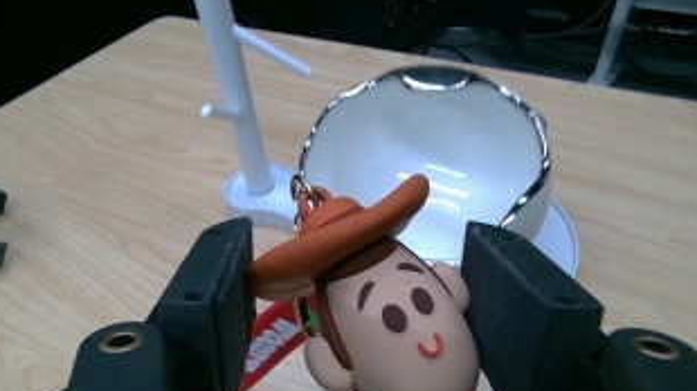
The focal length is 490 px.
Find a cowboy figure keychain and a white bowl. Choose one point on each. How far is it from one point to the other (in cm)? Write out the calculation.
Cowboy figure keychain: at (390, 302), depth ≈ 8.9 cm
White bowl: at (430, 122), depth ≈ 31.2 cm
Offset across the image ≈ 10.5 cm
Depth offset = 31.2 - 8.9 = 22.3 cm
Distance = sqrt(offset across the image^2 + depth offset^2) = sqrt(10.5^2 + 22.3^2) = 24.6 cm
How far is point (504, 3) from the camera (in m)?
1.662
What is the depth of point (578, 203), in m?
0.345
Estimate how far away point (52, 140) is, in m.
0.506
